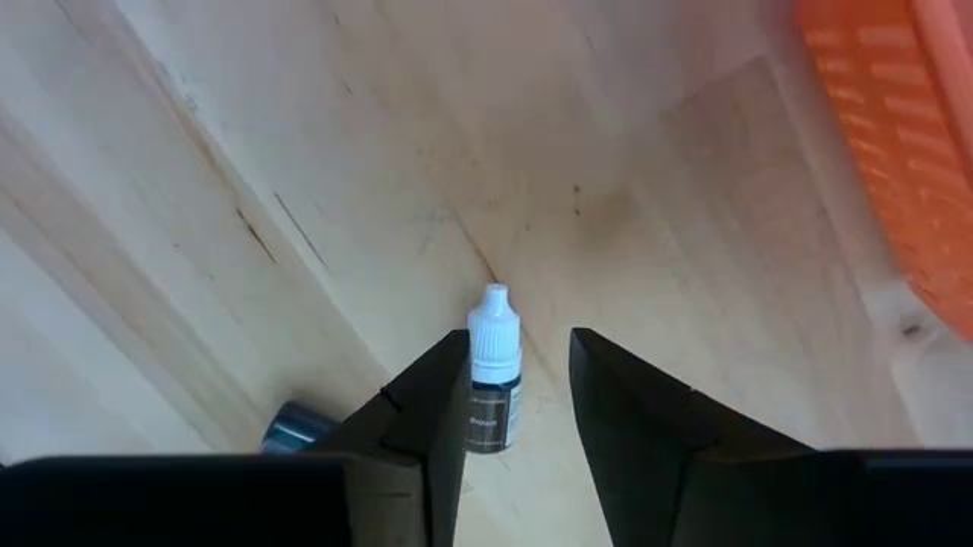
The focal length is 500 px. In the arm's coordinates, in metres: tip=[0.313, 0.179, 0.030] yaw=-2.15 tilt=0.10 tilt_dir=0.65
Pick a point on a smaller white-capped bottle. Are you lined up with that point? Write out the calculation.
Smaller white-capped bottle: pixel (491, 321)
Going straight down, the gripper lands at: (533, 292)
Error right in the image ≈ -0.011 m
Error up in the image ≈ -0.004 m
Image right, in the arm's axes = (cos(yaw), sin(yaw)) = (cos(-2.15), sin(-2.15)) = (-0.547, -0.837)
Image up, in the arm's axes = (-sin(yaw), cos(yaw)) = (0.837, -0.547)
Move = error right * image right + error up * image up = -0.011 * (-0.547, -0.837) + (-0.004) * (0.837, -0.547) = (0.003, 0.011) m
New position = tip + move = (0.313, 0.179) + (0.003, 0.011) = (0.316, 0.190) m
Distance to move = sqrt(0.003^2 + 0.011^2) = 0.011 m
Lined up (within 0.02 m)? 0.011 < 0.02, so yes
